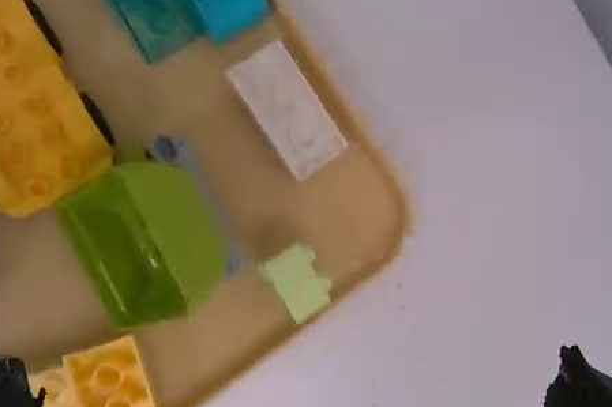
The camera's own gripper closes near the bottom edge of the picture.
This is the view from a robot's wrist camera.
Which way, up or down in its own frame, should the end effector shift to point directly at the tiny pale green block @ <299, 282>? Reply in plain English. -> The gripper should go down.
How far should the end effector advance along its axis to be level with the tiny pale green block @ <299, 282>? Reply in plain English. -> Roughly 13.6 centimetres.
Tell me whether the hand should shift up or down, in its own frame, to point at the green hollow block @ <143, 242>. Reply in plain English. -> Move the gripper down.
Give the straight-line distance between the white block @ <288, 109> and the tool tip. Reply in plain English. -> It measures 19.1 centimetres.
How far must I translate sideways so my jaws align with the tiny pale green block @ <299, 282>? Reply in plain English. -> 0.6 centimetres to the right, more or less.
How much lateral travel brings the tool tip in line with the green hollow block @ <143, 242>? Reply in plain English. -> Should be 5.7 centimetres to the left.
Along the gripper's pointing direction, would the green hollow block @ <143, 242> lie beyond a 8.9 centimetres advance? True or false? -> true
